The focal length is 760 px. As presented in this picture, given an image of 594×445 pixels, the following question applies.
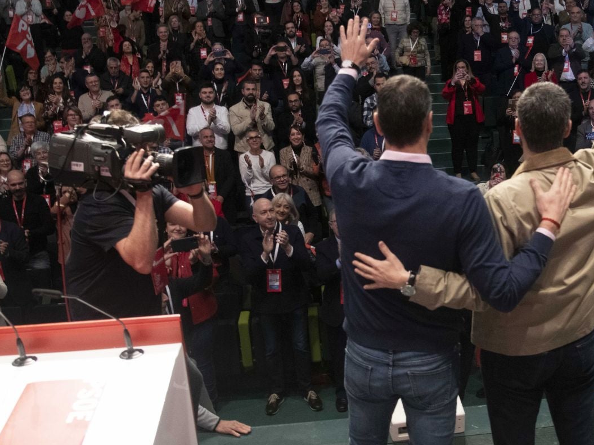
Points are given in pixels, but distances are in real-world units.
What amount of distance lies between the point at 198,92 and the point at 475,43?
128 inches

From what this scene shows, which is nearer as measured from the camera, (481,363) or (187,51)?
(481,363)

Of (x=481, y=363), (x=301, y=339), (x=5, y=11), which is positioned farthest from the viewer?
(x=5, y=11)

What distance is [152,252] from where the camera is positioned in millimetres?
2467

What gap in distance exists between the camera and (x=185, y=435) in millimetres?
2353

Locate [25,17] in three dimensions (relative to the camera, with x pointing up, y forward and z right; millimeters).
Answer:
(2712, 10389, -3548)

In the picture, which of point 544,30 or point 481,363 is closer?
point 481,363

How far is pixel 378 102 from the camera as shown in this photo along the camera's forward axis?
200cm

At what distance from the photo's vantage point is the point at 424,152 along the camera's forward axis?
2005mm

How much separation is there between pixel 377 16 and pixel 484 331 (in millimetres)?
7407

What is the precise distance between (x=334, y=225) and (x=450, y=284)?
9.42 ft

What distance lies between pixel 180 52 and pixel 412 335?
25.2 ft

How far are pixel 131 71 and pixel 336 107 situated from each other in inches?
281

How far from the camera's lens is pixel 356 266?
1992 mm

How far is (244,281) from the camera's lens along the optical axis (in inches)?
232

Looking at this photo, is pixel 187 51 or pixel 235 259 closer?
pixel 235 259

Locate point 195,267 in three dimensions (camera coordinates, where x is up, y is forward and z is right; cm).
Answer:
(-28, 483, -62)

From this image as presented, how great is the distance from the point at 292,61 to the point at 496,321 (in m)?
6.73

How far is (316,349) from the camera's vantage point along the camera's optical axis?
18.1ft

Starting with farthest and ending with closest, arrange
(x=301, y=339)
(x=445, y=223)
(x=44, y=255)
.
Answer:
(x=44, y=255) > (x=301, y=339) > (x=445, y=223)

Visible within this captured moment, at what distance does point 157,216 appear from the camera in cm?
274

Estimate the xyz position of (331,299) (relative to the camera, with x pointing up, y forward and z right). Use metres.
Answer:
(-0.51, 5.03, 0.23)

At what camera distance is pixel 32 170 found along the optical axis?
7.00 metres
